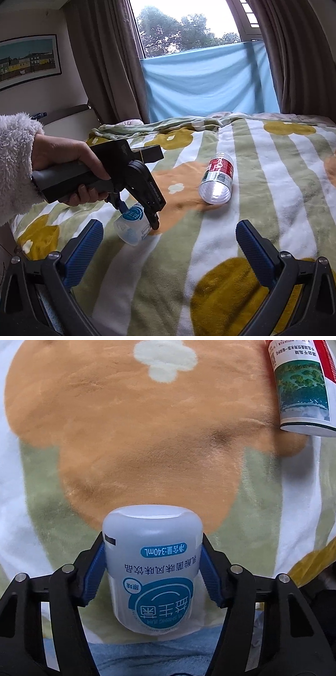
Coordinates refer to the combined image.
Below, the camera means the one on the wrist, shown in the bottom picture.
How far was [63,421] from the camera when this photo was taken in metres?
0.076

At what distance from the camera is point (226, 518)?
112mm

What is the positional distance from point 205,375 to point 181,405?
2.9 centimetres

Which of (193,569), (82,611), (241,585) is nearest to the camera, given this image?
(241,585)

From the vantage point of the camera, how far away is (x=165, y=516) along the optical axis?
0.085 m

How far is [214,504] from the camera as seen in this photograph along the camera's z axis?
0.353ft

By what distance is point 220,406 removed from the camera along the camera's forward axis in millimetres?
88

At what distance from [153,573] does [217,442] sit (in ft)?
0.269

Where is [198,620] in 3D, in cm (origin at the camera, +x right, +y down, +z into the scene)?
(3.2, 10.9, 14.0)

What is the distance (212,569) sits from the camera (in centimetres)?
8.4

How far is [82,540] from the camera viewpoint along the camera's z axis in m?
0.101

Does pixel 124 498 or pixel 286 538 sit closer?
pixel 124 498

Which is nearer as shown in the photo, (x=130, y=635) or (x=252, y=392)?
(x=252, y=392)

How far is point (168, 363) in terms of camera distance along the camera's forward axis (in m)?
0.076

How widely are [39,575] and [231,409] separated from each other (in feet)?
0.605

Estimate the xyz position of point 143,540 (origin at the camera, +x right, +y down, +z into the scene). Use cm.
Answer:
(-1.1, 1.6, 7.9)

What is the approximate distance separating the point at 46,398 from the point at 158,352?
0.076 meters
